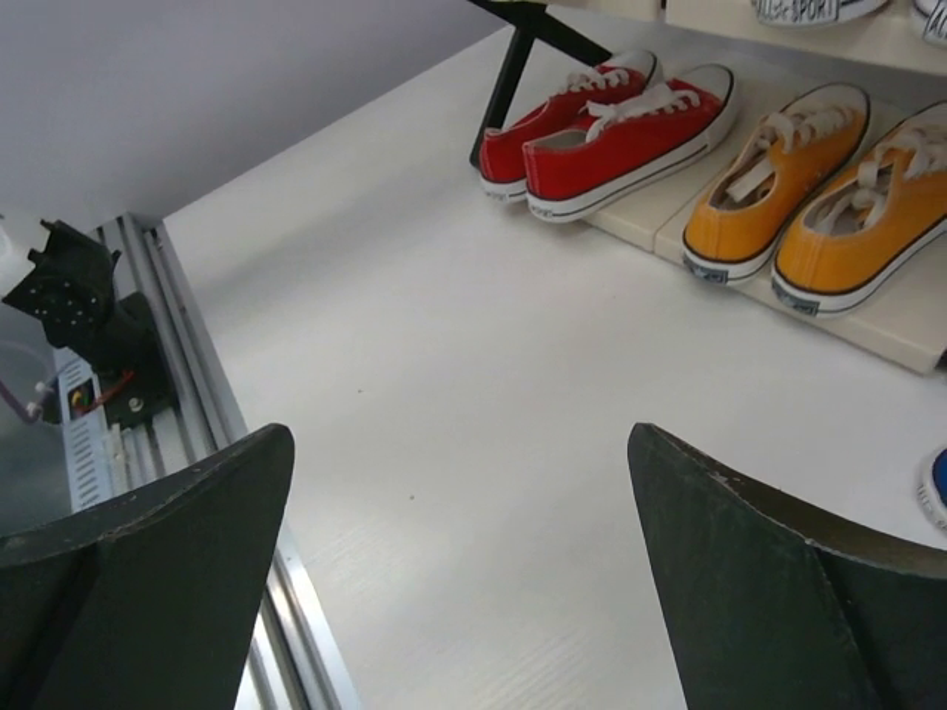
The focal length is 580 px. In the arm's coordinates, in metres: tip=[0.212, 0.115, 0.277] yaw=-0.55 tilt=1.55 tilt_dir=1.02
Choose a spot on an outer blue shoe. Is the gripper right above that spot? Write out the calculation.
Outer blue shoe: pixel (932, 491)
Going straight down, the gripper lands at: (559, 660)
Gap right in the image ~ 0.235 m
Gap up in the image ~ 0.075 m
Image right, in the arm's axes = (cos(yaw), sin(yaw)) = (cos(-0.55), sin(-0.55)) = (0.853, -0.523)
Image up, in the arm's axes = (-sin(yaw), cos(yaw)) = (0.523, 0.853)
Move = gap right * image right + gap up * image up = 0.235 * (0.853, -0.523) + 0.075 * (0.523, 0.853) = (0.240, -0.059) m
New position = tip + move = (0.212, 0.115) + (0.240, -0.059) = (0.452, 0.056) m
Distance to move = sqrt(0.240**2 + (-0.059)**2) = 0.247 m
Lined up (within 0.02 m)? 0.247 >= 0.02, so no
